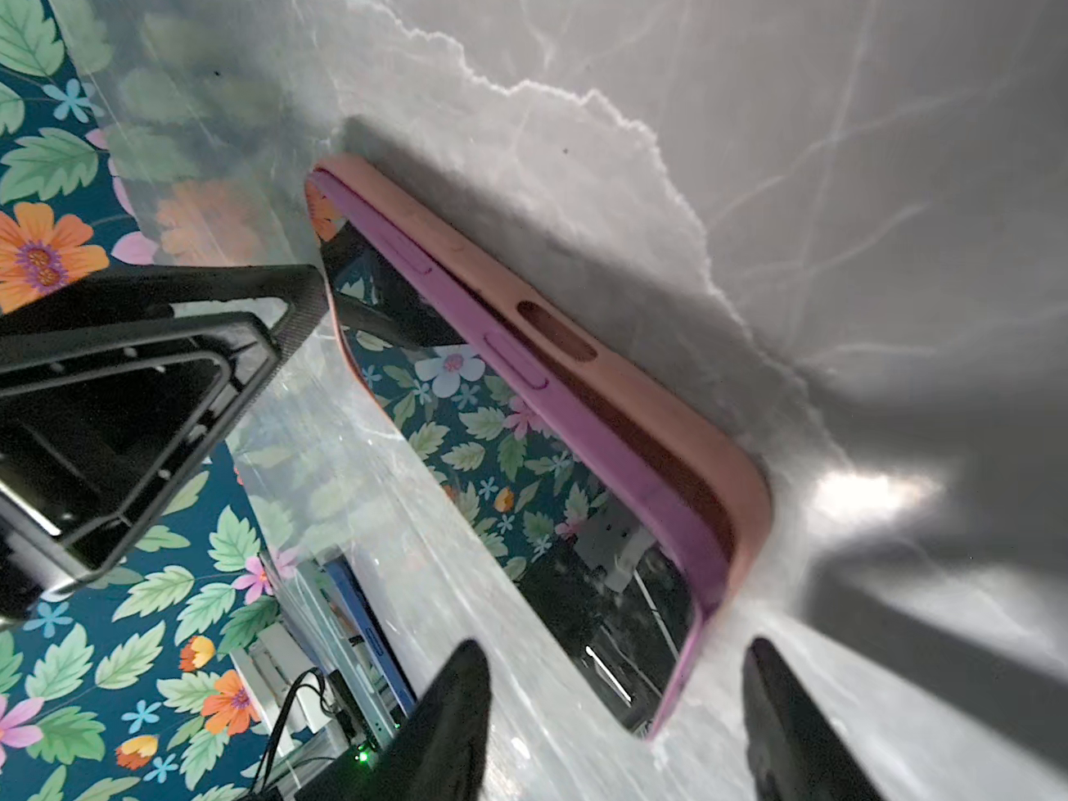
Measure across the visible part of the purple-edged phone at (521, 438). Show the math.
Real span ≈ 13.5 cm
Edge pixels: (318, 171), (690, 661)
Span in the image = sqrt((690 - 318)^2 + (661 - 171)^2) = 615 px
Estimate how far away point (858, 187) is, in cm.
6.7
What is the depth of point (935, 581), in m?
0.078
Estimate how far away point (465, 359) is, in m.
0.119
